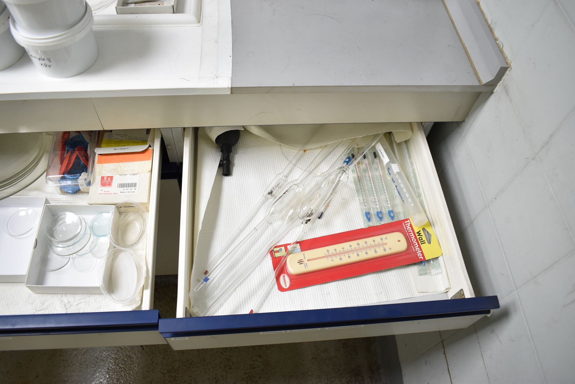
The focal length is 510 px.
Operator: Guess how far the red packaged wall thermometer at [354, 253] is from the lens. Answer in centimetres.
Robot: 85.8
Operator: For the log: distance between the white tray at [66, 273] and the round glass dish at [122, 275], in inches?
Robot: 3.7
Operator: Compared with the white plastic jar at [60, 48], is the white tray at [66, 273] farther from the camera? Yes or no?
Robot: yes
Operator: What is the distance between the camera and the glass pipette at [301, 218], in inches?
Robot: 35.3
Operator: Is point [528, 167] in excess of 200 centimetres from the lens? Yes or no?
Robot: no
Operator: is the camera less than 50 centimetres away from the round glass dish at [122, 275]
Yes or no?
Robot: no
